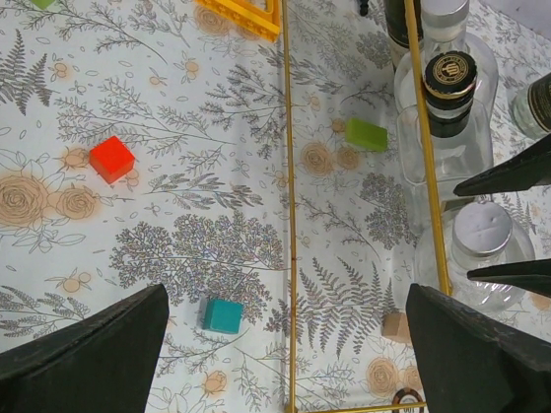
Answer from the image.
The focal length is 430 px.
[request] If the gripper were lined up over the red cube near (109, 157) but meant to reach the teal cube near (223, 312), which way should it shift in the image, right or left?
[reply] right
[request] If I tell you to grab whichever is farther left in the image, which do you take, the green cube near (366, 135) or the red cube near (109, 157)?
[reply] the red cube
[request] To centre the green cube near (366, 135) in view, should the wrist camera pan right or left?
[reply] right
